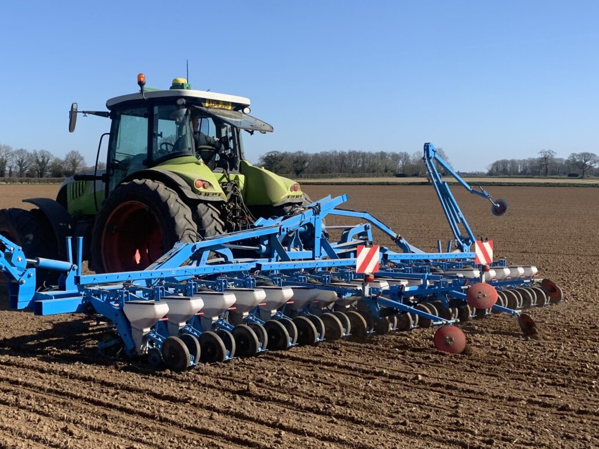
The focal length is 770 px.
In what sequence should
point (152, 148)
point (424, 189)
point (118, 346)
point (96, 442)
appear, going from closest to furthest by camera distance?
point (96, 442) → point (118, 346) → point (152, 148) → point (424, 189)

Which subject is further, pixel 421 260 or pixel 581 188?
pixel 581 188

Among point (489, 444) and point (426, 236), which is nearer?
point (489, 444)

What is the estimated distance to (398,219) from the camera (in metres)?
24.0

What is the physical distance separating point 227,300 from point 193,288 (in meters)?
0.37

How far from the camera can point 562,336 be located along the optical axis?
7188mm

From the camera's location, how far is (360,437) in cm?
425

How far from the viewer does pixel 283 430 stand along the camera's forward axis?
432 centimetres

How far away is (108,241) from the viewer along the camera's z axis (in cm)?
708

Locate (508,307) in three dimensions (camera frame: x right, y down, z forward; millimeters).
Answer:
(2080, 831, 8135)

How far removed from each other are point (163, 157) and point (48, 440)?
3.98 metres

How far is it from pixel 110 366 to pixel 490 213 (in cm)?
2566

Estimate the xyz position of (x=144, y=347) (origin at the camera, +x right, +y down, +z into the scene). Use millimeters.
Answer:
(-1132, 901, 5534)

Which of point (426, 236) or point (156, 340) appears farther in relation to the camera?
point (426, 236)

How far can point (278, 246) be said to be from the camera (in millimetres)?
7055

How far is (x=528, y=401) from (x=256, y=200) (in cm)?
365

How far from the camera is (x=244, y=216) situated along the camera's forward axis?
7.49 meters

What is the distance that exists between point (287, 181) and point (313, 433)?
4.20 metres

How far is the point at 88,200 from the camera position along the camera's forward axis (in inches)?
325

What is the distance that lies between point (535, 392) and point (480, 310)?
255 centimetres

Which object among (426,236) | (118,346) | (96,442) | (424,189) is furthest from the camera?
(424,189)

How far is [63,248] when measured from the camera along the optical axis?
7.99 meters

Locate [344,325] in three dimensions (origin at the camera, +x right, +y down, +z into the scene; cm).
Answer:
(36, 83, 647)
